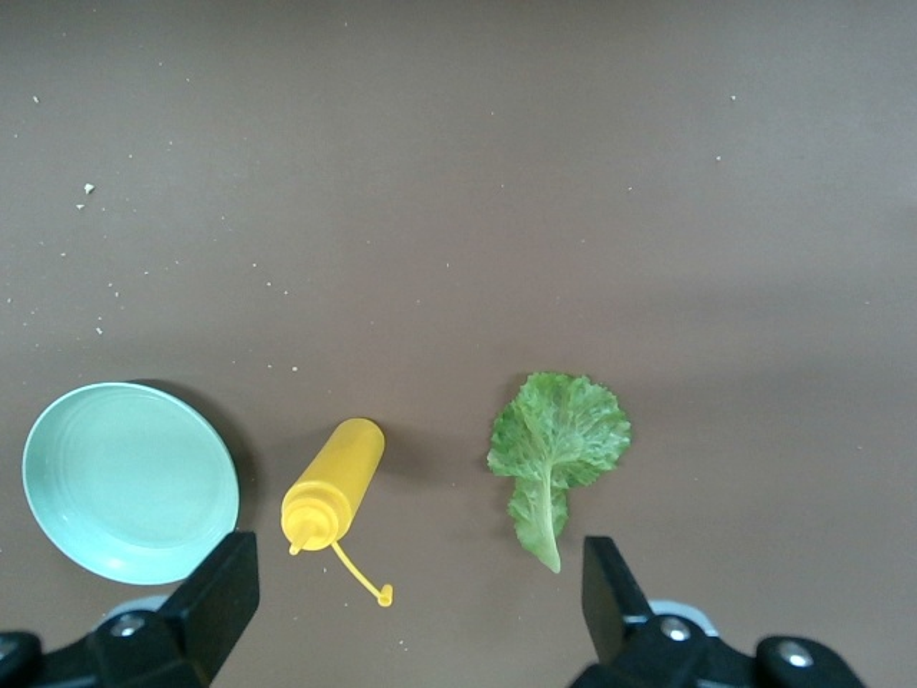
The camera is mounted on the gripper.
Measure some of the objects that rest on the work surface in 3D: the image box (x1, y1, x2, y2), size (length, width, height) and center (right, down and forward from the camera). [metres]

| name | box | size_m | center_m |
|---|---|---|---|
| yellow squeeze bottle | [281, 419, 393, 606] | [0.090, 0.043, 0.157] | [-0.069, 0.108, 0.426] |
| green lettuce leaf | [487, 373, 630, 573] | [0.148, 0.106, 0.037] | [0.077, 0.098, 0.477] |

